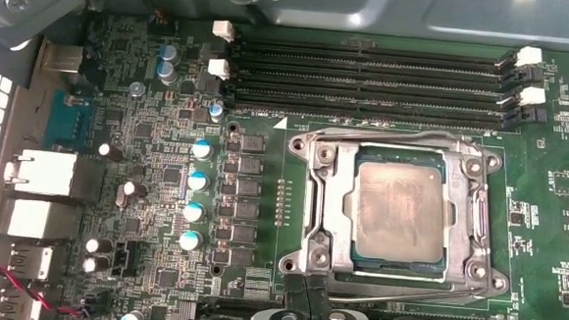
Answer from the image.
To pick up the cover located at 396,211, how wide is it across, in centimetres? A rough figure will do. 4
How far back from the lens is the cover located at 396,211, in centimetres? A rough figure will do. 17
